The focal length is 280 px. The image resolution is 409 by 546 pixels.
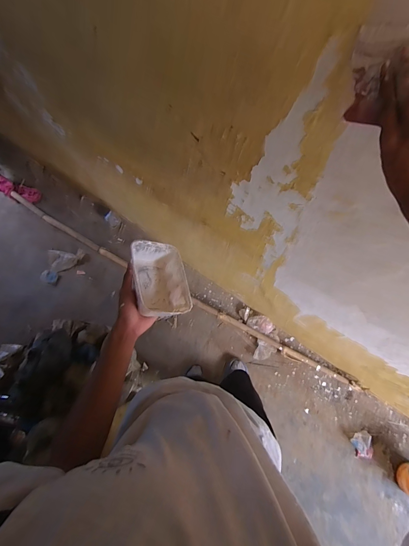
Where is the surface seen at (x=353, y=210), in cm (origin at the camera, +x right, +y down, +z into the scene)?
(31.0, -13.0, 57.4)

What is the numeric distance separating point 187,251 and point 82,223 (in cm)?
69.5

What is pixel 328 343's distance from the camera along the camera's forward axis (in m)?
1.278

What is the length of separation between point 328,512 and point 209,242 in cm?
140.7

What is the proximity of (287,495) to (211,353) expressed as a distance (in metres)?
1.232

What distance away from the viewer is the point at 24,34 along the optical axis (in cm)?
81.1

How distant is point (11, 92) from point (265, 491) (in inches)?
61.31

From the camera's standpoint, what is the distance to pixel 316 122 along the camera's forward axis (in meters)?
0.469

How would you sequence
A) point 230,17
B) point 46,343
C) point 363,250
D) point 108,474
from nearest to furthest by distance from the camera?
1. point 108,474
2. point 230,17
3. point 363,250
4. point 46,343

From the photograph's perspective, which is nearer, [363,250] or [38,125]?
[363,250]

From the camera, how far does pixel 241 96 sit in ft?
1.686

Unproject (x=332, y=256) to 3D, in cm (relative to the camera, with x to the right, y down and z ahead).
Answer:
(35.0, -4.6, 75.7)

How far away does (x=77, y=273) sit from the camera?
5.308 ft

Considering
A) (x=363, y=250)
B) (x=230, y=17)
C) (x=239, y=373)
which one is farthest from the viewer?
(x=239, y=373)

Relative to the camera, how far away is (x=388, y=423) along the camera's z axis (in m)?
1.442

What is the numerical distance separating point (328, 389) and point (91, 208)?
5.679 feet

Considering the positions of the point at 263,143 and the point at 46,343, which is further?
the point at 46,343

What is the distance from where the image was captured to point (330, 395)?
1.467m

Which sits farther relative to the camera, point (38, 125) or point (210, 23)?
point (38, 125)

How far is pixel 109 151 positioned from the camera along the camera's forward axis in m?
1.085

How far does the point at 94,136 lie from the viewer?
41.08 inches

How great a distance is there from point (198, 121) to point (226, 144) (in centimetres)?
8.4

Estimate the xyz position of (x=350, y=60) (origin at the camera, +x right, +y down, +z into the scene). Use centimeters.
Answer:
(19.4, -28.2, 36.7)
